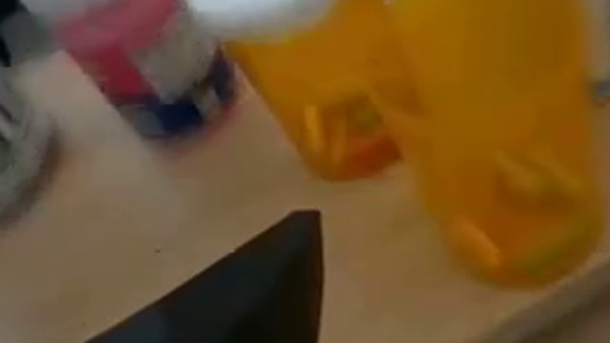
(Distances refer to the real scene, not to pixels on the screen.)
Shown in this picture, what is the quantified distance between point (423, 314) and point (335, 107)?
55 millimetres

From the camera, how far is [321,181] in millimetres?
214

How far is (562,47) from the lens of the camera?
0.130 meters

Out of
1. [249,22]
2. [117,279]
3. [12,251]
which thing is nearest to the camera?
[249,22]

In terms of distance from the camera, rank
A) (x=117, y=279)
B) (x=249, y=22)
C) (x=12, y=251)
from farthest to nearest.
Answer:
1. (x=12, y=251)
2. (x=117, y=279)
3. (x=249, y=22)

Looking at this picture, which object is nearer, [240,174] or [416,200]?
[416,200]

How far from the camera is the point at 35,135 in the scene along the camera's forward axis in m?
0.258

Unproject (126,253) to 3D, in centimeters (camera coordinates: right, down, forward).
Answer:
(-5.0, 2.3, 22.7)

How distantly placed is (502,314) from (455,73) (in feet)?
0.203

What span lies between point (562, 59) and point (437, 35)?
2.5cm

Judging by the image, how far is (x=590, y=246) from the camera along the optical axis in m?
0.165

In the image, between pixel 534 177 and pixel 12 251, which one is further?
pixel 12 251

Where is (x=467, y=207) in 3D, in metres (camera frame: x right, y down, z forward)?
(0.034, 0.008, 0.156)

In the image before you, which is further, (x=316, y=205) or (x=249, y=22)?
(x=316, y=205)

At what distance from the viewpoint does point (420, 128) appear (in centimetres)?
14.1

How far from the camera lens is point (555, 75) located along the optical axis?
0.424 feet

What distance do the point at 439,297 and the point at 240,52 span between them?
74mm

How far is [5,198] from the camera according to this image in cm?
25.1

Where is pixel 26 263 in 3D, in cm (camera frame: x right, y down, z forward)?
(-8.1, 2.7, 24.0)

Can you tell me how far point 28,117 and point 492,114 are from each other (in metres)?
0.174

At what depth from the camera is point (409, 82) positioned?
143 millimetres

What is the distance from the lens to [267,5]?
163mm

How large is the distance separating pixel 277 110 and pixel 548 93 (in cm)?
8.3
